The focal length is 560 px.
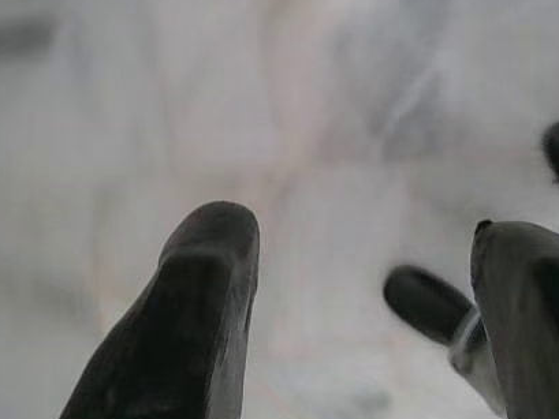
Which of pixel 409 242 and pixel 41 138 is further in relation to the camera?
pixel 41 138

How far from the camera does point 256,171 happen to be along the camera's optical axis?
2.449 ft

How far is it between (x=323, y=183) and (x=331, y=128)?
0.074 m

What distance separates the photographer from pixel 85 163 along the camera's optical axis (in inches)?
31.85

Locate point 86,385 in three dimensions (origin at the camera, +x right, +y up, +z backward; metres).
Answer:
(-0.021, -0.019, -0.064)

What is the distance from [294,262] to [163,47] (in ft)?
1.176

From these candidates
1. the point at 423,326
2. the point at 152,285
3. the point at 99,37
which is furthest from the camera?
the point at 99,37

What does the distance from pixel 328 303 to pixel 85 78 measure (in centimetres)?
47.1

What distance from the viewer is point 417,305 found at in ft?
2.234

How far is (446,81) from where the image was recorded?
0.721 meters

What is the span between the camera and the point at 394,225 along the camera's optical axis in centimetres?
71.4

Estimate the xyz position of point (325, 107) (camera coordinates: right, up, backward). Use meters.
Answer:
(0.063, 0.138, -0.739)

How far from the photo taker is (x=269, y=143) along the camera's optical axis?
746 millimetres

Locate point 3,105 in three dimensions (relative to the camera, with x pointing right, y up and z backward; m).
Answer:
(-0.403, 0.153, -0.829)

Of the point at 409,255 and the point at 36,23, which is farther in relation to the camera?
the point at 36,23

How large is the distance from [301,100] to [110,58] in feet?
0.944

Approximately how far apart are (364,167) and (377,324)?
0.202 meters

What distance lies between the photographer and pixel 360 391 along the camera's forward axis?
0.708 metres

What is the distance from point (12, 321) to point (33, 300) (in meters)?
0.043

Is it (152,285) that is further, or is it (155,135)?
(155,135)

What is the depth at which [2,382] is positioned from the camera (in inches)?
32.83

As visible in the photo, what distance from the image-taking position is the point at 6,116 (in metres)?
0.829

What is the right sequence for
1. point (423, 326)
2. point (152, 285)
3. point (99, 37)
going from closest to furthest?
point (152, 285) → point (423, 326) → point (99, 37)
